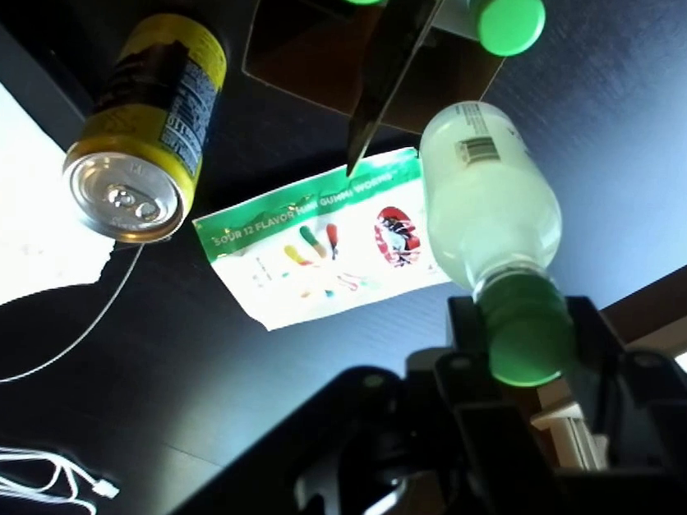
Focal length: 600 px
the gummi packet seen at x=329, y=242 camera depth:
49.0 centimeters
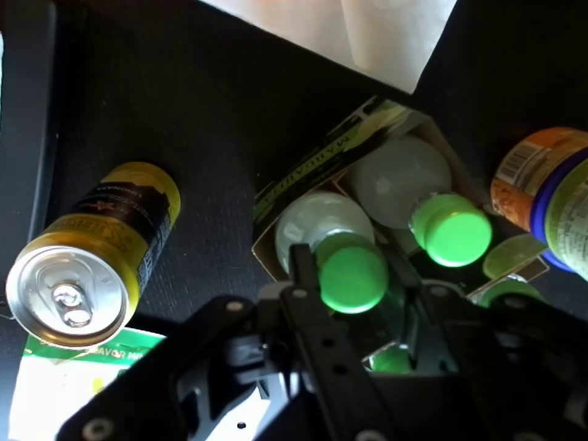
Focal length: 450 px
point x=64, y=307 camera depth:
20.0 centimeters
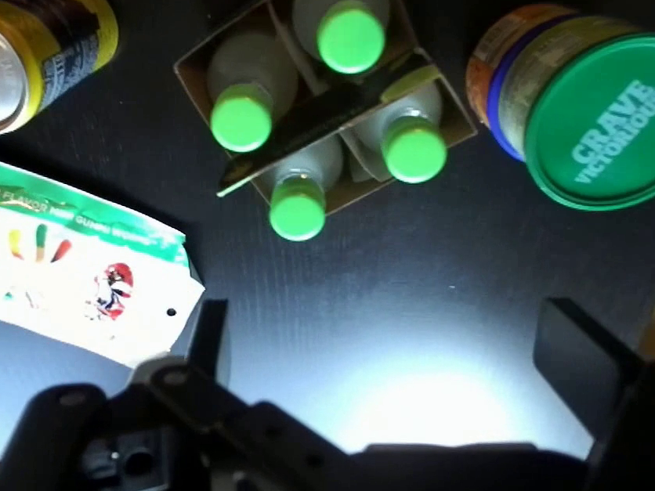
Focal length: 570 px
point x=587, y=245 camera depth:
47.1 centimeters
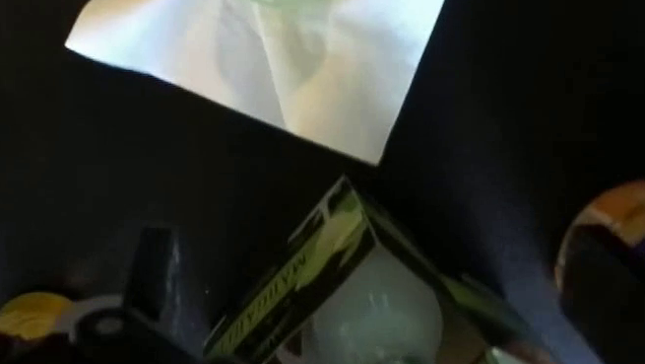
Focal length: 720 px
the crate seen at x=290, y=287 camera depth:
31.1 centimeters
